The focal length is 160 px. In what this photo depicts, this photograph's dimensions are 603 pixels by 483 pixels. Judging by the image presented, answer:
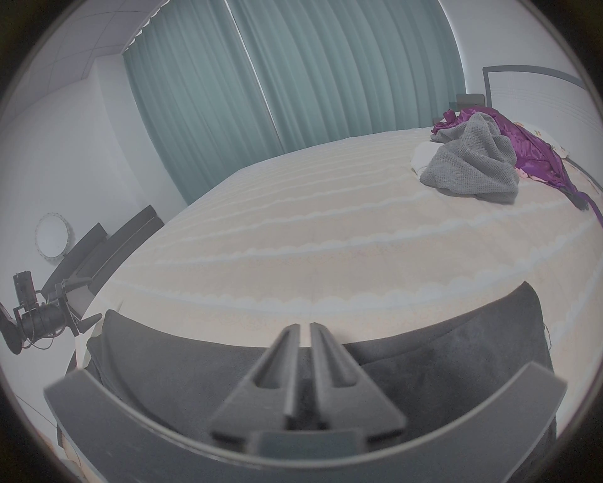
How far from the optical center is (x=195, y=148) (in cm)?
148.6

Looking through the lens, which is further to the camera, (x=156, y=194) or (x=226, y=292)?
(x=156, y=194)

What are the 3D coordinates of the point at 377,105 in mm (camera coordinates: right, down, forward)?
(586, -1041, 942)

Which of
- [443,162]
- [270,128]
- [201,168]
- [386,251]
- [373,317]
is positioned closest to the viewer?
[373,317]

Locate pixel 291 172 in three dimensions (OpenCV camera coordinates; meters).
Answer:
(-0.031, -0.229, 0.518)

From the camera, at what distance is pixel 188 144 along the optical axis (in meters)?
1.46

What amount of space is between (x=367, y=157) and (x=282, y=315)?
477 mm

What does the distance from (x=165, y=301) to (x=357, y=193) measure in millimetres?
357

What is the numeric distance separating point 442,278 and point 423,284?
0.02 meters

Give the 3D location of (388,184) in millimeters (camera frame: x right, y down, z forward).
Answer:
(157, -104, 264)

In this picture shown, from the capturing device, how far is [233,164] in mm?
1532

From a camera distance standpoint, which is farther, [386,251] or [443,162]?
[443,162]

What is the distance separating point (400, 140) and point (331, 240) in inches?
24.92

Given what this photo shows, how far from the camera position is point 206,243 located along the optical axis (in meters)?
0.30

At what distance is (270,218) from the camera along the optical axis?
0.959ft

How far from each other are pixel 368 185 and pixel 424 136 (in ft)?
1.90

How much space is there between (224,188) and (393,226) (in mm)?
735

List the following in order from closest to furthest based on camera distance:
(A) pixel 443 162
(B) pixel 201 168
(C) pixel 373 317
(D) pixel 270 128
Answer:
(C) pixel 373 317 → (A) pixel 443 162 → (D) pixel 270 128 → (B) pixel 201 168

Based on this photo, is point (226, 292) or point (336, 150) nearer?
point (226, 292)

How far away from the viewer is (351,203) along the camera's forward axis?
24.8 centimetres

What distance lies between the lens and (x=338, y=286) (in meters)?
0.14

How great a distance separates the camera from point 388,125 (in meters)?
1.02

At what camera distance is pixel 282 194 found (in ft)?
1.23
